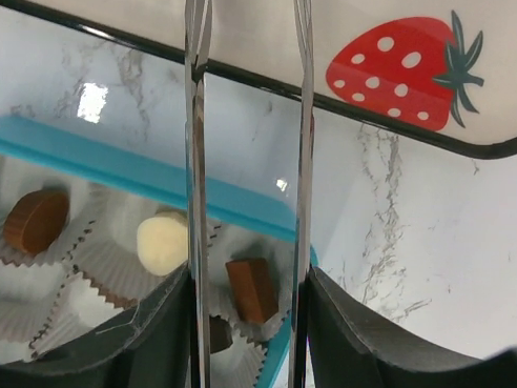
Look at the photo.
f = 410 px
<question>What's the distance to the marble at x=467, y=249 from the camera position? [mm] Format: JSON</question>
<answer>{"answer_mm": 255}</answer>
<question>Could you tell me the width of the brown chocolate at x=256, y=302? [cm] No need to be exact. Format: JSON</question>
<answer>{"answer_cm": 2}</answer>
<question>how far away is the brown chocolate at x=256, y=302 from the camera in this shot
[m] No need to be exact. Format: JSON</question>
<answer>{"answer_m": 0.22}</answer>
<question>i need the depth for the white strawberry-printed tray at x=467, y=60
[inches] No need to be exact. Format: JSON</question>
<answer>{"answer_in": 9}</answer>
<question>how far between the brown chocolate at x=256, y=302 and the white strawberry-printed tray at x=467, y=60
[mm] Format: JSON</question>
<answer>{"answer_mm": 171}</answer>
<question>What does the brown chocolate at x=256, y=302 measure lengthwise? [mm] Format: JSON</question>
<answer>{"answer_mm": 36}</answer>
